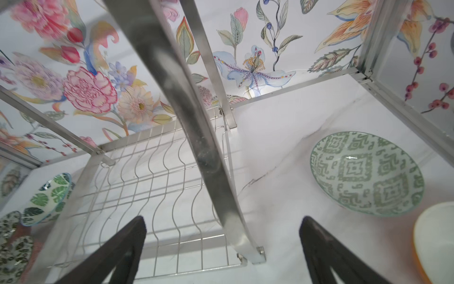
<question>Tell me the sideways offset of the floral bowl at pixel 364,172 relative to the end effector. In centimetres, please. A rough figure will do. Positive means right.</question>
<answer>23</answer>
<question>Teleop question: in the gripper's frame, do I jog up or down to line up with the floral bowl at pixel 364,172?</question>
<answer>down</answer>
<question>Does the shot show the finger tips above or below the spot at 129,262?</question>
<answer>Above.</answer>
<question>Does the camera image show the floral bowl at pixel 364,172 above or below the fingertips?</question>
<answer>Above.</answer>
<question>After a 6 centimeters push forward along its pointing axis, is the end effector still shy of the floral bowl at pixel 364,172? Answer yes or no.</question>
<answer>Yes.</answer>
